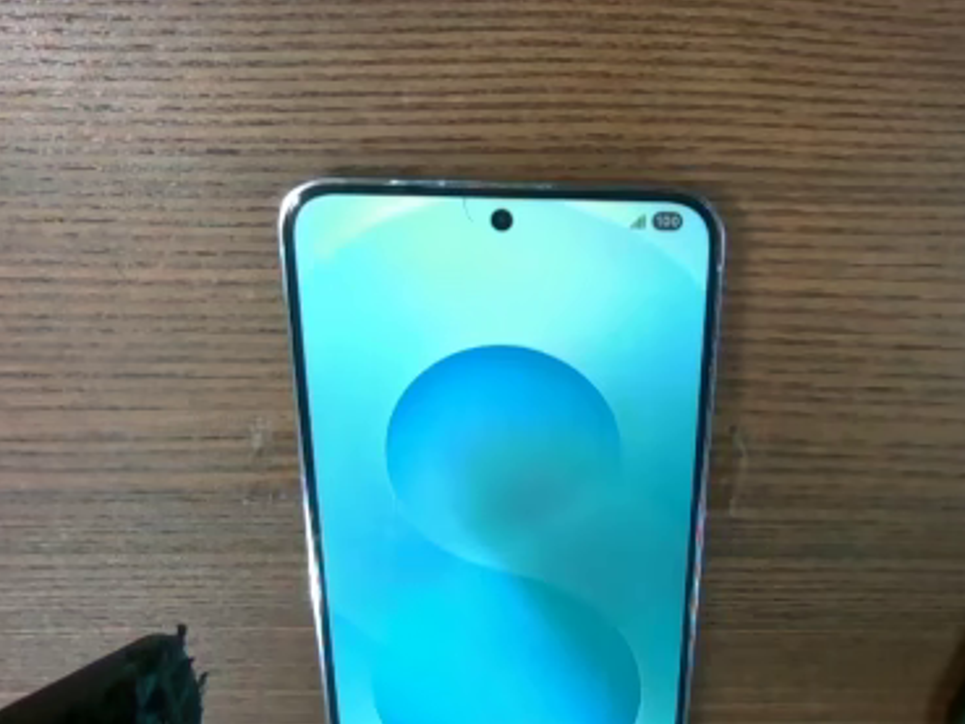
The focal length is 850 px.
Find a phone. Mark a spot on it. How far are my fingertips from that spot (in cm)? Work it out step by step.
Where the fingertips would meet: at (599, 687), depth ≈ 9.5 cm
Phone: at (506, 304), depth ≈ 13.9 cm
Ahead = object depth − fingertip depth = 13.9 − 9.5 = 4.4 cm
Right of the fingertips ≈ -1.6 cm
Down from the fingertips ≈ -4.7 cm
Distance = √(ahead² + right² + down²) = √(4.4² + (-1.6)² + (-4.7)²) = 6.6 cm
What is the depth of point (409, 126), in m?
0.14
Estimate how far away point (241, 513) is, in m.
0.16
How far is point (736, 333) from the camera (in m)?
0.15
